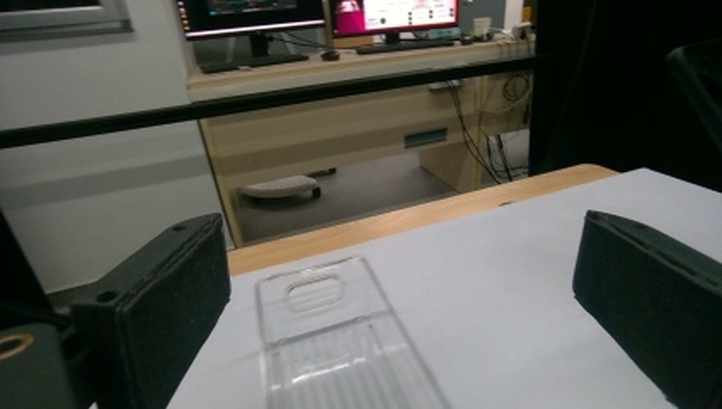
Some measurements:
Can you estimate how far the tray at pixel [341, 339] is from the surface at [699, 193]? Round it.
Estimated: 56 centimeters.

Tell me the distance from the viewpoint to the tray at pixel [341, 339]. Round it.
The tray at pixel [341, 339] sits about 35 centimeters away.

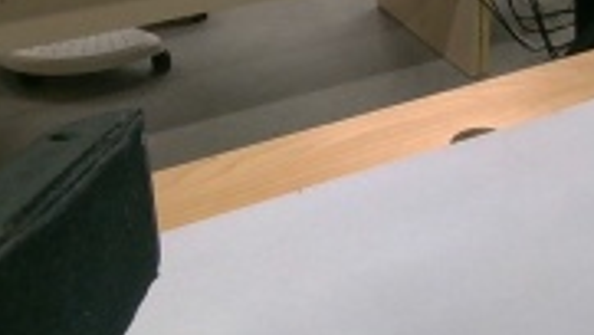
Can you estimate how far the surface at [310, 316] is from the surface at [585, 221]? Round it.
Estimated: 17 centimeters.

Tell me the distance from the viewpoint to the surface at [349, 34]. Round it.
The surface at [349, 34] sits about 209 centimeters away.

